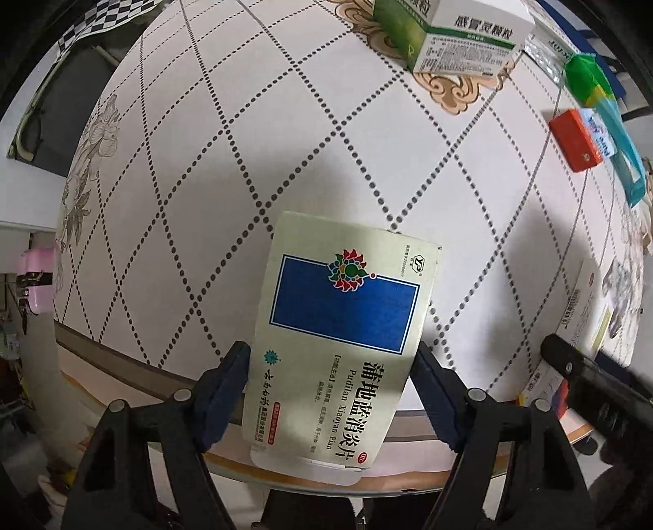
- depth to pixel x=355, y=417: 11 cm
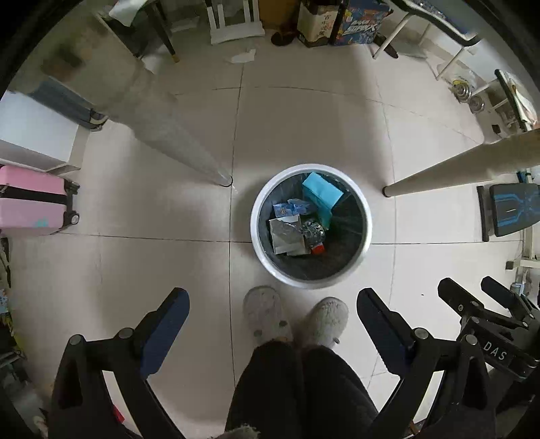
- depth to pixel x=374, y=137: 64 cm
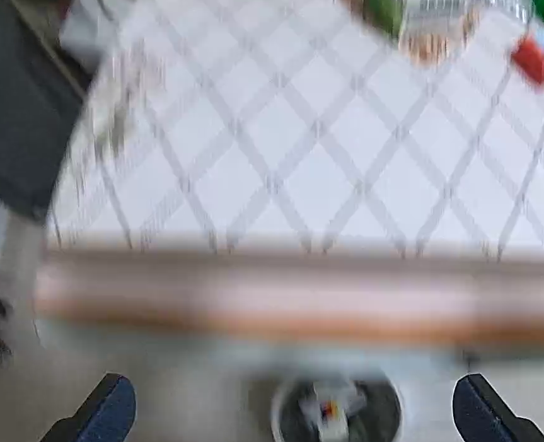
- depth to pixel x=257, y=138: 31 cm
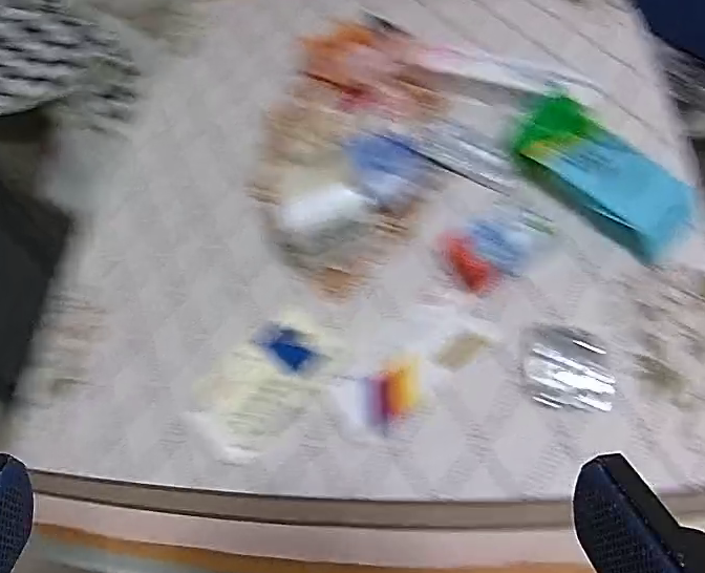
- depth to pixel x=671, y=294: 52 cm
